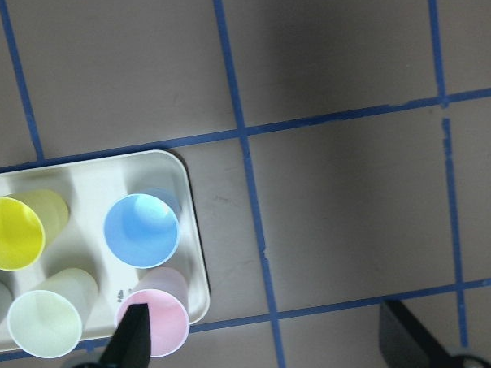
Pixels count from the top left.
**Relative to the claw's center line in the wrist camera, how far up or down is the cup at pixel (47, 317)? Measure in cm. Return JSON. Count down as positive.**
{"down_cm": 12}

**quick check: the cup at pixel (47, 317) left or right of the tool tip
Return JSON.**
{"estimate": "left"}

**The cup at pixel (47, 317): how far in front of the fingers, along the direction the hand points? Measure in cm. Return JSON.**
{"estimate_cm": 23}

